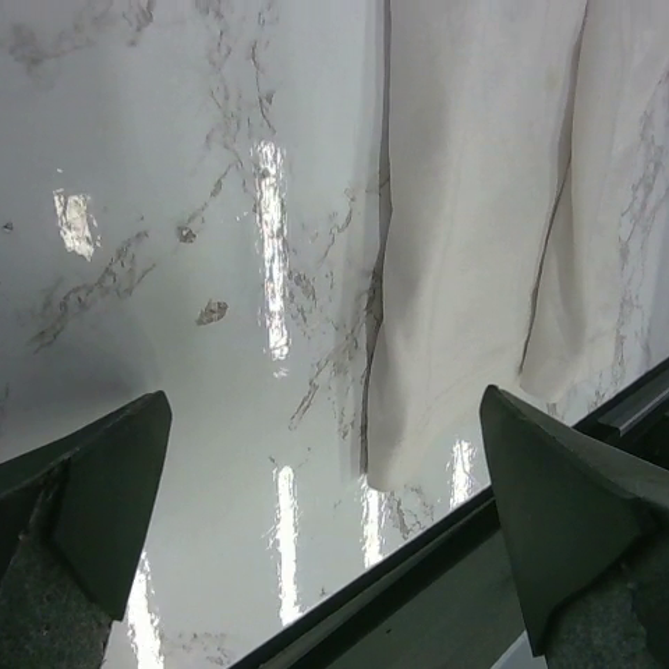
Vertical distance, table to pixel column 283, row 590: 0.0 inches.
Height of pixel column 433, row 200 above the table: 0.6 inches.
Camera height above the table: 5.6 inches.
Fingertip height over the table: 1.5 inches.
